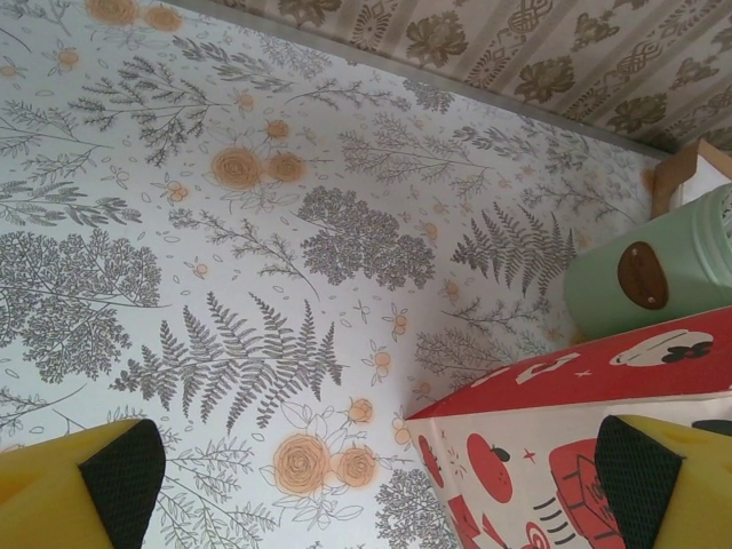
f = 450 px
What distance lies between the paper bag located at (507, 445) and the tips of the gripper?
[A] 16cm [B] 8cm
[A]
Compared with the jaws, is the green cup on the left or the right?
[A] right [B] left
[A]
Quick check: fingertips to the green cup, along the approach axis, how far?
[A] 25cm [B] 43cm [C] 8cm [D] 14cm
[A]
